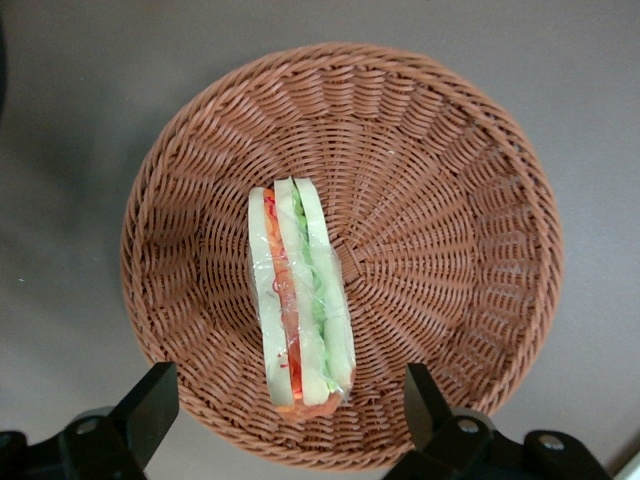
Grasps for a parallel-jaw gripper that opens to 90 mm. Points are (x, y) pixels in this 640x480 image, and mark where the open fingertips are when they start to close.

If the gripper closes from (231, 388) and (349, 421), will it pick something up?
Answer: No

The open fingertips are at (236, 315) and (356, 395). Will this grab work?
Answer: Yes

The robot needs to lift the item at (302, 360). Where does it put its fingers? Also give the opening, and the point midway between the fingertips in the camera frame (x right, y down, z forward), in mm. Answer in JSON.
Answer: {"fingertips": [[251, 362], [374, 329]], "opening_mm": 74, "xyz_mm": [-6, 57, 219]}

